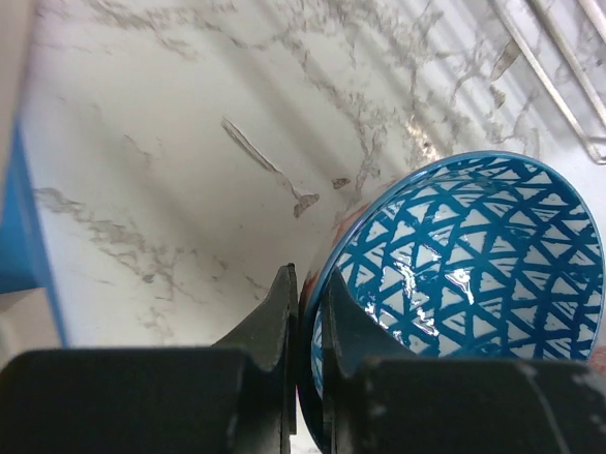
Tell me if the spot at pixel column 214, row 141 is nearer to the camera than 50 centimeters. Write 1 for yes and 0 for no.

1

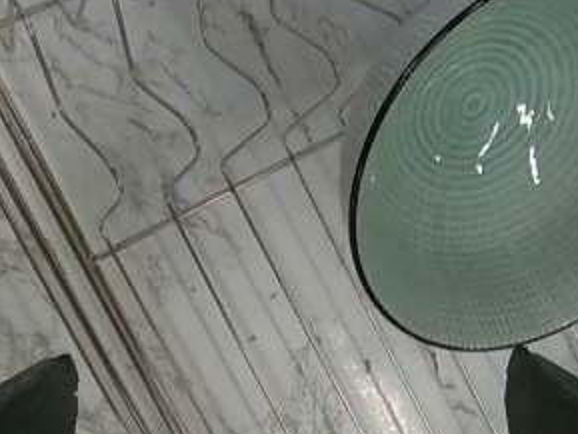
Tell me if the spot at pixel column 229, row 379 is nearer to the camera than 60 centimeters. Write 1 for yes and 0 for no.

1

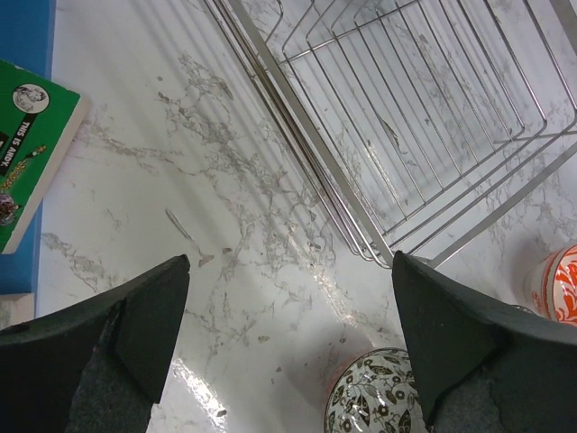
Tell me if the spot at pixel column 305, row 343 is nearer to the camera than 17 centimeters. Write 1 for yes and 0 for no.

0

